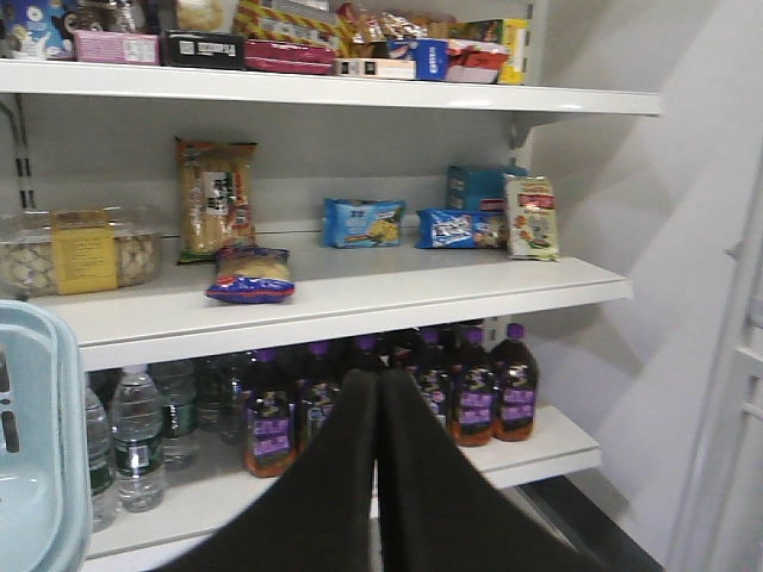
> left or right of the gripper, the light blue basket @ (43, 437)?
Left.
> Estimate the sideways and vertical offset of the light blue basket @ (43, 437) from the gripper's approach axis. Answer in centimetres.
Left by 19.5 cm, down by 14.9 cm.
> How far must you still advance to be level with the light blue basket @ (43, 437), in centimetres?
19.2 cm.
